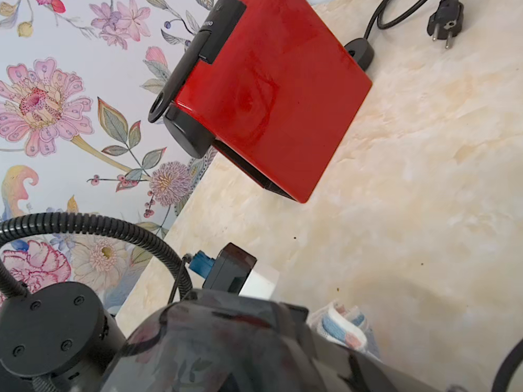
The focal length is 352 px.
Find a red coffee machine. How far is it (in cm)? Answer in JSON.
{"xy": [265, 84], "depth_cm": 39.8}
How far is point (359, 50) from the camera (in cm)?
49.2
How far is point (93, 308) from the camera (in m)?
0.206
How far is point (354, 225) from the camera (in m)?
0.380
